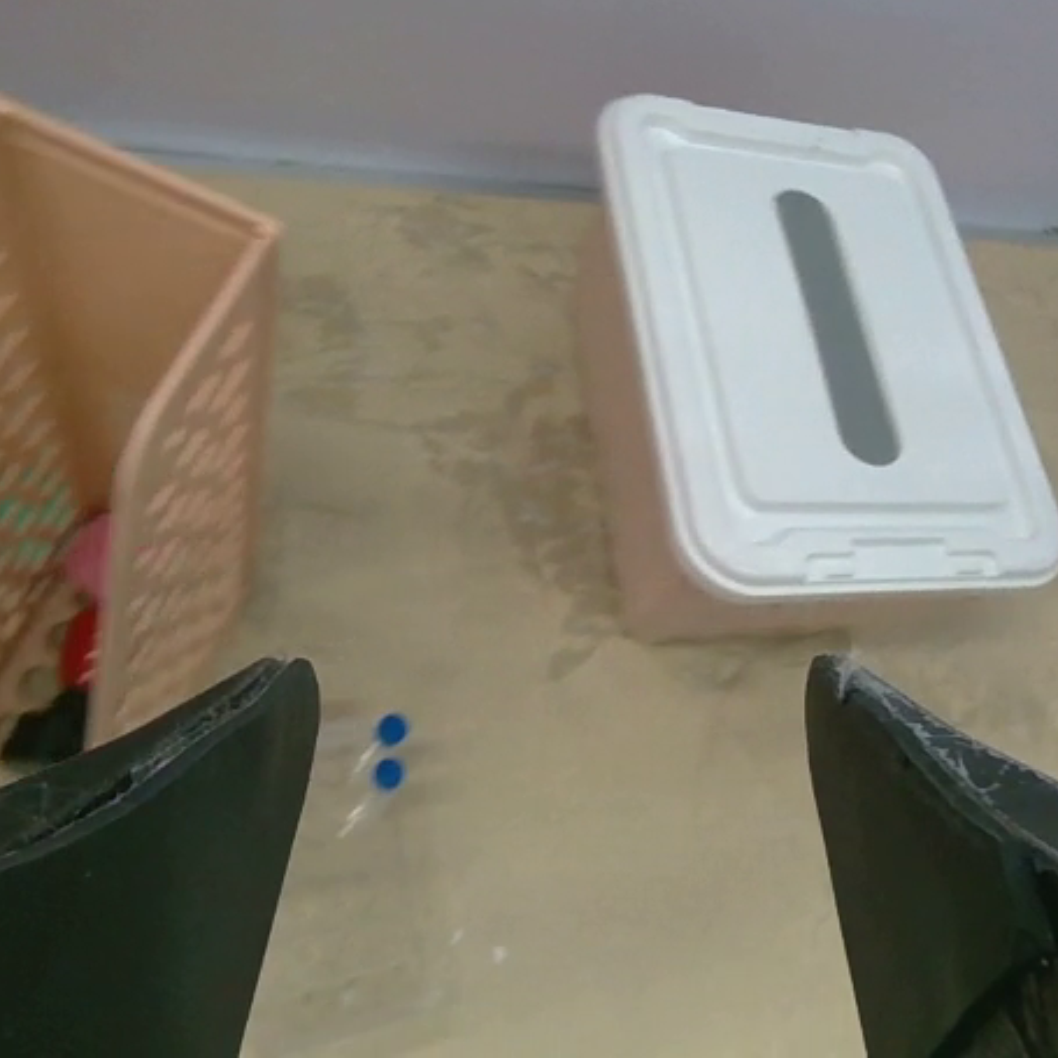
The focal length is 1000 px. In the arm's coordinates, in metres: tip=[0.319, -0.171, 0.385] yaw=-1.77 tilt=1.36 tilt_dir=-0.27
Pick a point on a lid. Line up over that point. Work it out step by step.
Lid: at (845, 440)
Spot straight below the gripper: (330, 941)
Error right in the image ≈ 0.198 m
Error up in the image ≈ 0.213 m
Image right, in the arm's axes = (cos(yaw), sin(yaw)) = (cos(-1.77), sin(-1.77)) = (-0.198, -0.980)
Image up, in the arm's axes = (-sin(yaw), cos(yaw)) = (0.980, -0.198)
Move = error right × image right + error up × image up = 0.198 × (-0.198, -0.980) + 0.213 × (0.980, -0.198) = (0.170, -0.236) m
Goal = tip + move = (0.319, -0.171) + (0.170, -0.236) = (0.489, -0.407) m
Length of the move = √(0.170² + (-0.236)²) = 0.291 m
Lined up before moving (within 0.02 m)? 0.291 ≥ 0.02, so no
